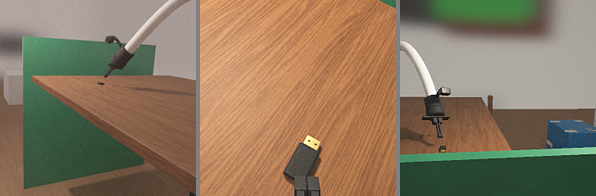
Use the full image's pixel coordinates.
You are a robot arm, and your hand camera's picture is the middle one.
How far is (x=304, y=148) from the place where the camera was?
19.4cm

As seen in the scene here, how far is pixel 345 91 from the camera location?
9.87 inches

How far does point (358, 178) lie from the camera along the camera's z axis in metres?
0.197

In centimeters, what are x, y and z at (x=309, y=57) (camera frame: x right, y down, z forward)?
(1.6, -5.3, 27.1)

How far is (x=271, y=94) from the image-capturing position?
0.232m

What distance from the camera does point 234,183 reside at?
0.580 feet

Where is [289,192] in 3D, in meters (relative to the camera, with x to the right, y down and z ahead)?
(-0.007, 0.086, 0.180)

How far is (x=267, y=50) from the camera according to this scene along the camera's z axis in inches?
10.42

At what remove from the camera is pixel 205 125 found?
0.659ft

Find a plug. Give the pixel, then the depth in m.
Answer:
(303, 158), 0.189 m

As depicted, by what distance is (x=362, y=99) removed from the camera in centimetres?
24.8
